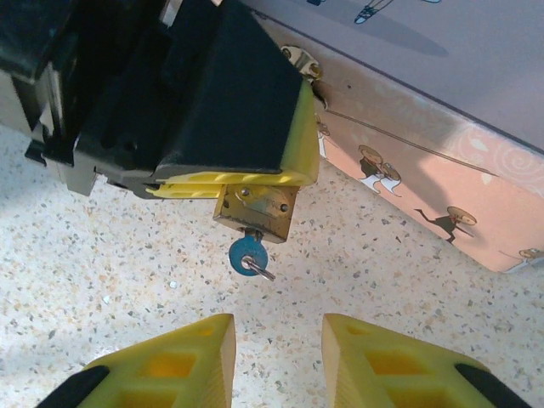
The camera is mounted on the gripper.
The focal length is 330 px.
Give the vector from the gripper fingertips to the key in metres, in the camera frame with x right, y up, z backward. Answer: (-0.011, 0.017, -0.036)
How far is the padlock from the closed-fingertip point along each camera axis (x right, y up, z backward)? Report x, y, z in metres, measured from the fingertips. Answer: (-0.008, 0.034, -0.031)
